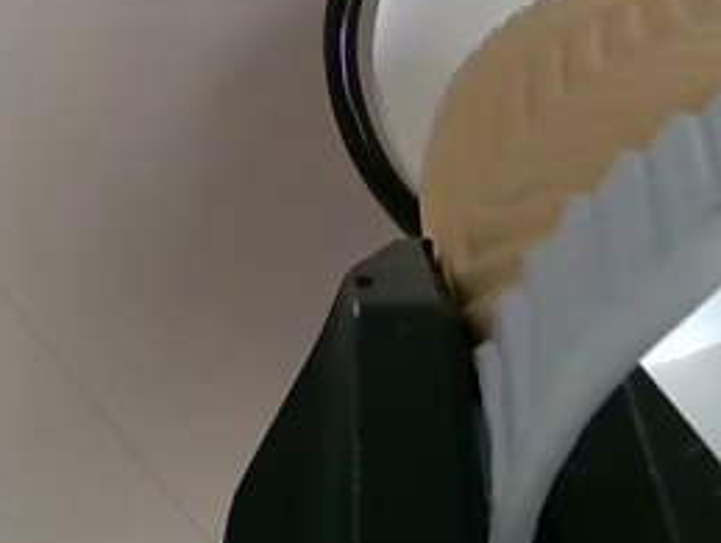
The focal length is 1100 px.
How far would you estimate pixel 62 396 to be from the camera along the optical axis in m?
0.373

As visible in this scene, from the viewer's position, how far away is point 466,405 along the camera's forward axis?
68 millimetres

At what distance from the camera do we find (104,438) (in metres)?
0.369

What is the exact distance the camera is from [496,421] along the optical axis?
0.221 feet
